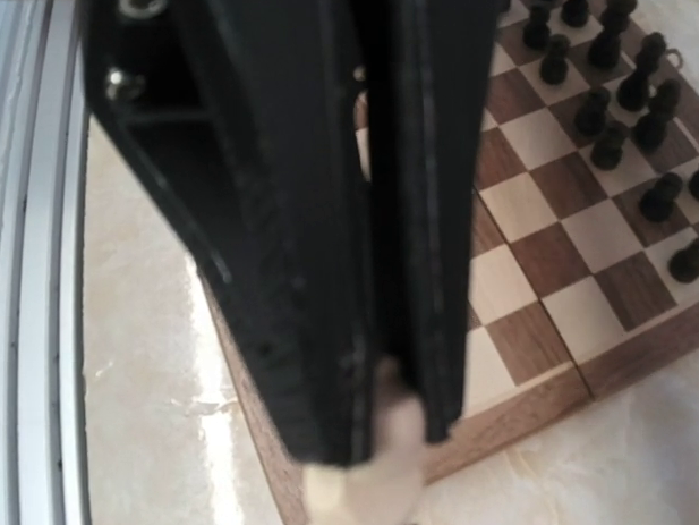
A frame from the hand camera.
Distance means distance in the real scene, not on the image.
[INFO] line length the point at (514, 319) to the point at (384, 391): 0.195 meters
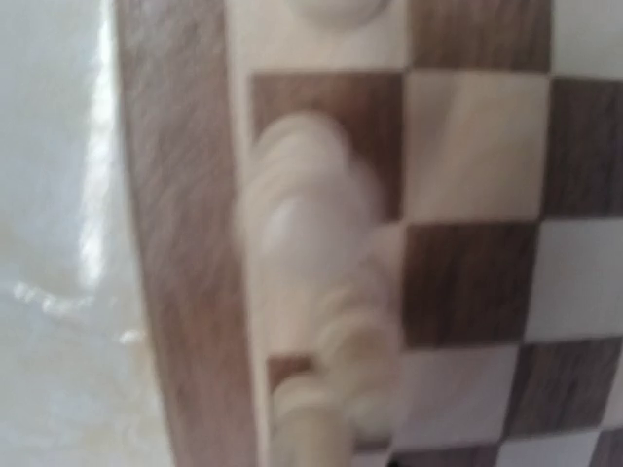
[INFO] line length the point at (286, 383) to the point at (363, 172): 0.050 meters
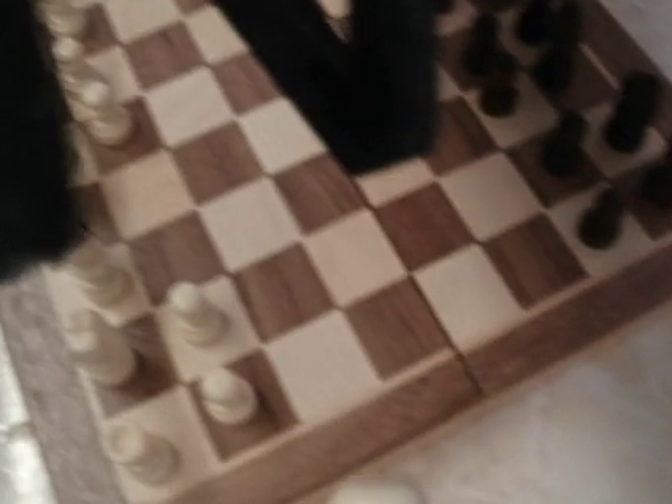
[INFO] line length the point at (122, 130) to the point at (498, 292): 0.160 meters
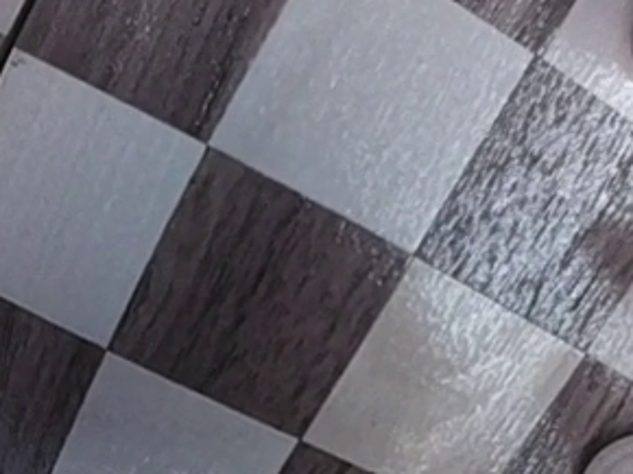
[INFO] line length the point at (402, 62) to the point at (586, 5): 0.025 meters
